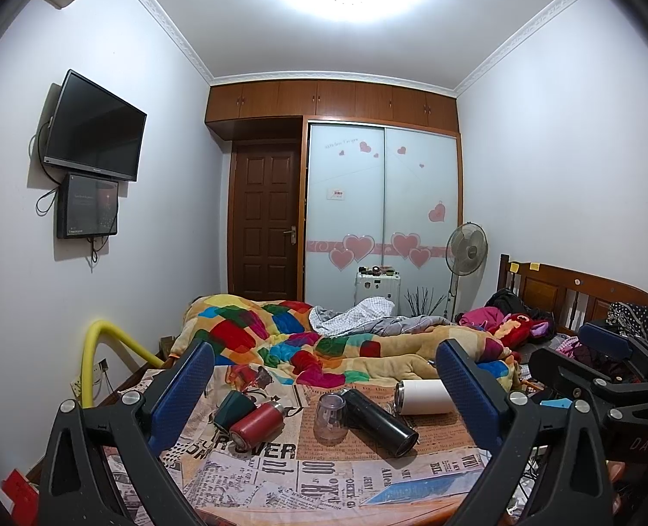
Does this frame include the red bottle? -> Yes.
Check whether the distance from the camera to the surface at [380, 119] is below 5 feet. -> No.
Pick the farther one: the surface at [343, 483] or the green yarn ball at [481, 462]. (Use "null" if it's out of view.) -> null
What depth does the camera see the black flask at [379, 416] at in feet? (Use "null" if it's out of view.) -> 1.5
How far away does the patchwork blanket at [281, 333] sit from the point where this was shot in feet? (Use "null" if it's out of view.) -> 3.9
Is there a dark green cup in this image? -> Yes.
